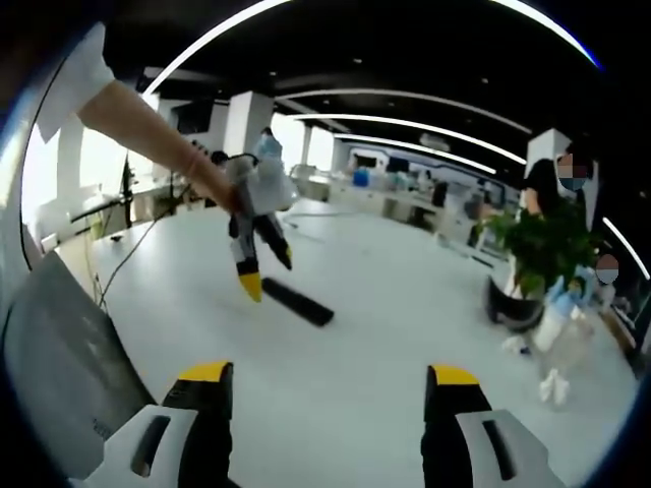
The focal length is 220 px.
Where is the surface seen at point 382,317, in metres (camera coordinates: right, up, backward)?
(0.097, -0.097, -0.356)

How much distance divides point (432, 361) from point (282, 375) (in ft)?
0.705

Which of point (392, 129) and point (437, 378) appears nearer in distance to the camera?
point (437, 378)

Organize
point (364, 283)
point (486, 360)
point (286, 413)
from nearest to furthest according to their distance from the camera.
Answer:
point (286, 413) < point (486, 360) < point (364, 283)

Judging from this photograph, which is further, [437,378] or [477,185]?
[477,185]

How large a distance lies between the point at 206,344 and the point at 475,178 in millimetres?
5528

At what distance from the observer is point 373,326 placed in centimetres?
33.1

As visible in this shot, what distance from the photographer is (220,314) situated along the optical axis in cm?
29.8

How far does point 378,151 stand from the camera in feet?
15.135

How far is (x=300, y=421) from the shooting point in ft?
0.575

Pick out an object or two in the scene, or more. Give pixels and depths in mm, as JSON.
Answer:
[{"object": "remote control", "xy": [296, 303], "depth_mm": 346}]

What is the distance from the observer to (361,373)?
24.5 cm

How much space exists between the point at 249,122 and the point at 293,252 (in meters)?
3.462

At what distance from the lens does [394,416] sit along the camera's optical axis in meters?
0.188

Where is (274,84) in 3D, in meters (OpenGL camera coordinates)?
(-0.883, 2.965, -2.607)

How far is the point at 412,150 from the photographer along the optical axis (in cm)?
438.6

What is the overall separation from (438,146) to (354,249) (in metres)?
5.119

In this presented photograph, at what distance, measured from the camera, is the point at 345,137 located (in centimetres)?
461.7
